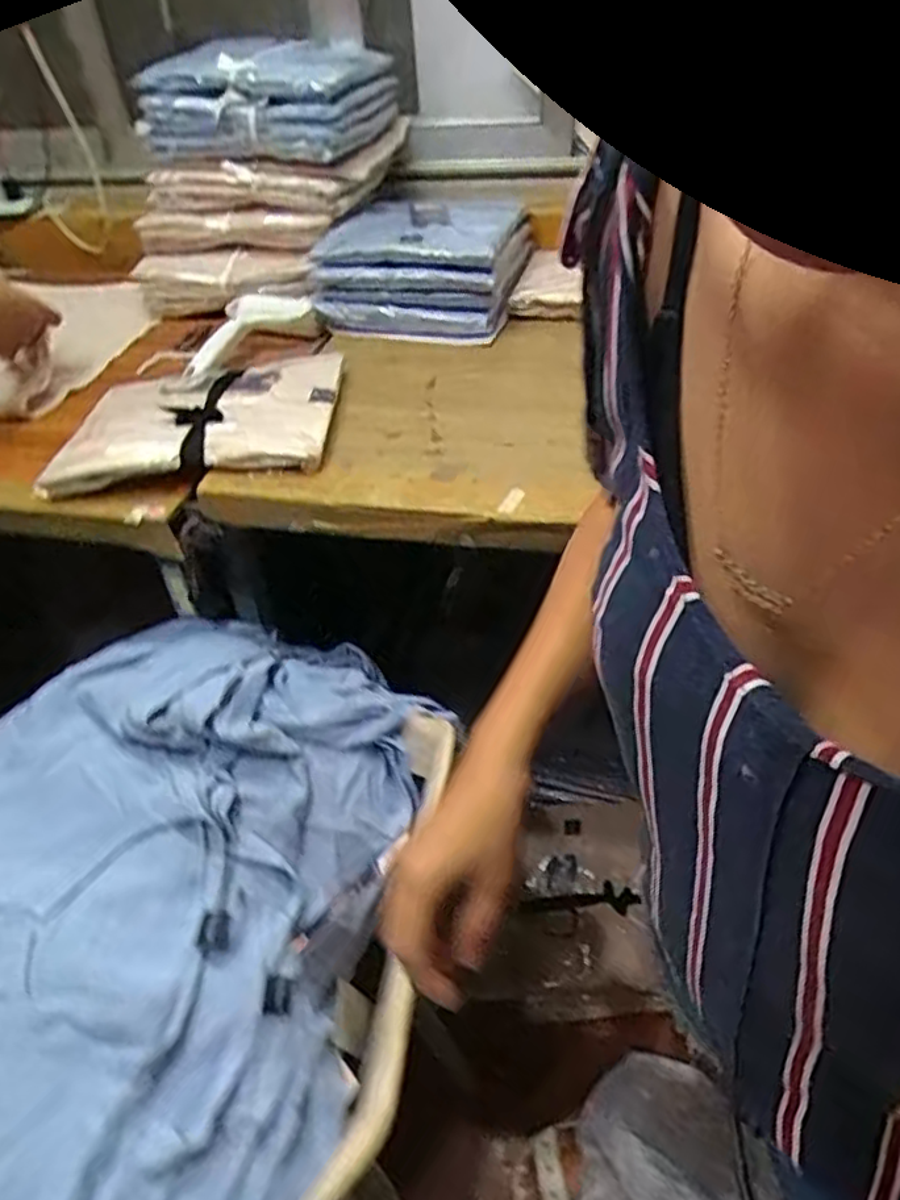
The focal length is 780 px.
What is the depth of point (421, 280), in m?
0.889
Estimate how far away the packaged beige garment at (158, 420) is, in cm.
73.7
